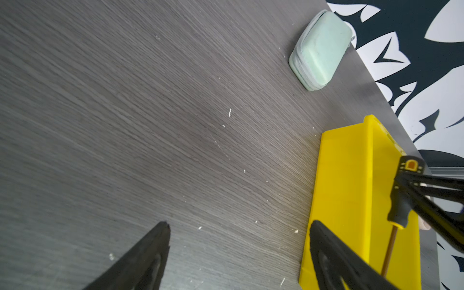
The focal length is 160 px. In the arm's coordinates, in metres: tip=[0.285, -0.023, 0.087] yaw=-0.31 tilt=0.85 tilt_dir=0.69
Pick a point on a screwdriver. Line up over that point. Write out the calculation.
Screwdriver: pixel (409, 163)
Going straight down, the gripper lands at: (192, 213)
Error right in the image ≈ 0.266 m
Error up in the image ≈ 0.047 m
Image right, in the arm's axes = (cos(yaw), sin(yaw)) = (cos(-0.31), sin(-0.31)) = (0.952, -0.305)
Image up, in the arm's axes = (-sin(yaw), cos(yaw)) = (0.305, 0.952)
Move = error right * image right + error up * image up = 0.266 * (0.952, -0.305) + 0.047 * (0.305, 0.952) = (0.268, -0.036) m
New position = tip + move = (0.285, -0.023) + (0.268, -0.036) = (0.553, -0.059) m
Distance to move = sqrt(0.268^2 + (-0.036)^2) = 0.270 m
Lined up before moving (within 0.02 m)? 0.270 >= 0.02, so no
